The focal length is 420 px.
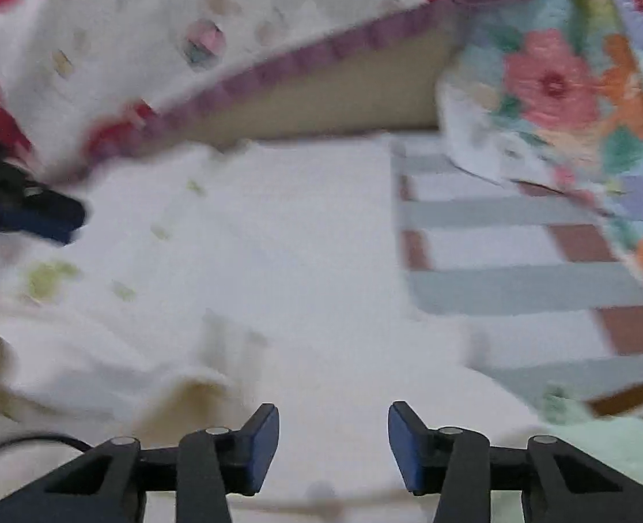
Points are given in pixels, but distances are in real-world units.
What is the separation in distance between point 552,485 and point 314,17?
2.094 ft

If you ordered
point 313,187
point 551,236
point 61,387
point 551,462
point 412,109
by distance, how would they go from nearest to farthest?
point 551,462
point 61,387
point 551,236
point 313,187
point 412,109

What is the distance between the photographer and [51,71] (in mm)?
622

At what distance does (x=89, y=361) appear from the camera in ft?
1.104

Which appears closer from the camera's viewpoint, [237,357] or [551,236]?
[237,357]

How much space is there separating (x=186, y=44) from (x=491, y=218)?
529 mm

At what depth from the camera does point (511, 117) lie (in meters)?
0.559

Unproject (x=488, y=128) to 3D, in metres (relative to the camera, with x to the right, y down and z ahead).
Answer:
(0.234, -0.194, 0.553)

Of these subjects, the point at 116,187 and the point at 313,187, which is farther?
the point at 116,187

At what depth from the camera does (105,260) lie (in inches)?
18.75

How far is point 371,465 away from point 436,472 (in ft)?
0.508

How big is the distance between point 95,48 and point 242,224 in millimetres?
471

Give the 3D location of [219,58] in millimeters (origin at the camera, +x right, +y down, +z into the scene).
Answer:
(-160, -326, 612)

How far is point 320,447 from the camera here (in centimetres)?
24.4

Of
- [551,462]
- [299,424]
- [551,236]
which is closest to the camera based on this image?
[551,462]

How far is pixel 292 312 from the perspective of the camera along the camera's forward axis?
35.0 cm

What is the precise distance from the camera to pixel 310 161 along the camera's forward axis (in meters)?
0.600

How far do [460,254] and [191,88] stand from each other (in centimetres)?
51.5

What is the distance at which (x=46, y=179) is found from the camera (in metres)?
0.752

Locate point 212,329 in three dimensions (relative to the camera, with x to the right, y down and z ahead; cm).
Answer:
(-9.2, 5.6, 34.6)

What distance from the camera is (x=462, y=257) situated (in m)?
0.376

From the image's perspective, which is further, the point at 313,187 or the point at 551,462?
the point at 313,187

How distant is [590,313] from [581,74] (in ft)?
1.257
